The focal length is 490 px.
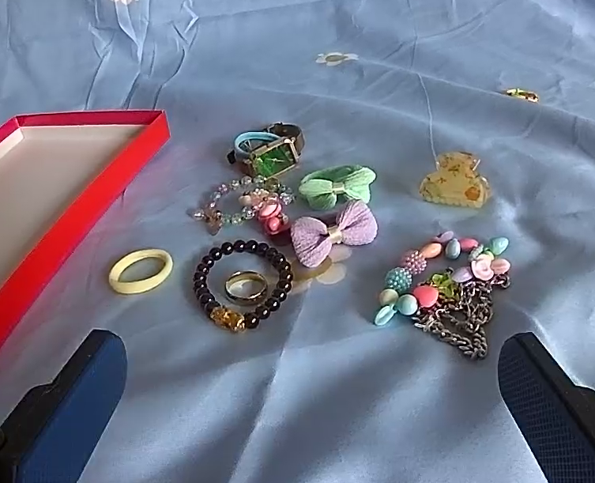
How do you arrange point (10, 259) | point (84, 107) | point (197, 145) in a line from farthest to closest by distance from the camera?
point (84, 107)
point (197, 145)
point (10, 259)

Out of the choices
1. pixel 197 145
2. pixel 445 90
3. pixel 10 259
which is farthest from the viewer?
pixel 197 145

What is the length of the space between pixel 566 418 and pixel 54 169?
1.477 feet

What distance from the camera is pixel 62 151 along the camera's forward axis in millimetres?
441

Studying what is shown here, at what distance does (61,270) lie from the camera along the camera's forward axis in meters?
0.301

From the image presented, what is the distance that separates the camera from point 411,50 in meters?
0.470

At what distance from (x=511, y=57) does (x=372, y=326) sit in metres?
0.358

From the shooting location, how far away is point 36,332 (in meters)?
0.256

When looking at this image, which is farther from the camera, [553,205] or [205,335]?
[553,205]

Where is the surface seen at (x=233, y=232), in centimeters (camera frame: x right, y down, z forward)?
(-4.1, -0.6, 30.7)

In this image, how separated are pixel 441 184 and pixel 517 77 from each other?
20.7 centimetres

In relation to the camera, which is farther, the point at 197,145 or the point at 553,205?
the point at 197,145

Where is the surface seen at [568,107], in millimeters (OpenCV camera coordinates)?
(226, -107, 349)

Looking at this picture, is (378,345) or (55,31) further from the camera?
(55,31)

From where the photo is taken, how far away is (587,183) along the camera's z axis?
10.43 inches

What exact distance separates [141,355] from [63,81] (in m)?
0.531

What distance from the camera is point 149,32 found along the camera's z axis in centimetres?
58.4

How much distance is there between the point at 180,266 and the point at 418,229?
14.2 centimetres

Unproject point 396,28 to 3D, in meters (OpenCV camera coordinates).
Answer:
(0.111, -0.238, 0.500)

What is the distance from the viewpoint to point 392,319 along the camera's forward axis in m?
0.225

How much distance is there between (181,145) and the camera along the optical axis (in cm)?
42.6

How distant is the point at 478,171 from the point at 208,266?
17.9cm

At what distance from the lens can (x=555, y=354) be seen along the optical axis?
17.8 centimetres
